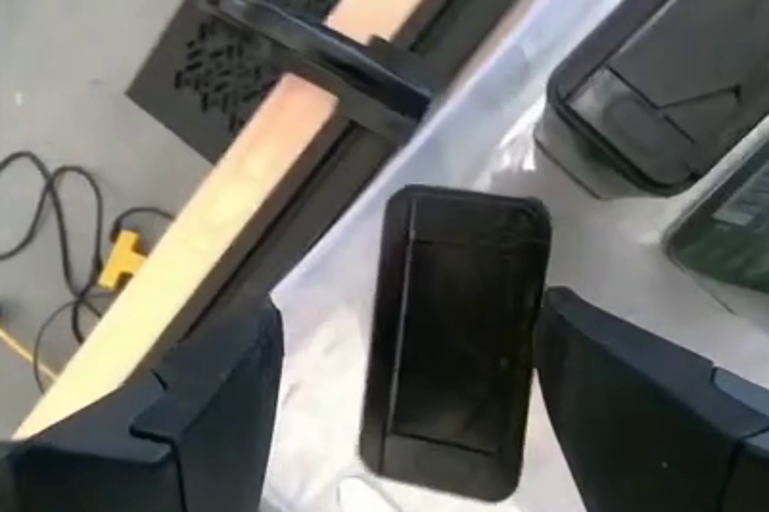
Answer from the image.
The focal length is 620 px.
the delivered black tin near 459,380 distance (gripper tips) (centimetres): 1.5
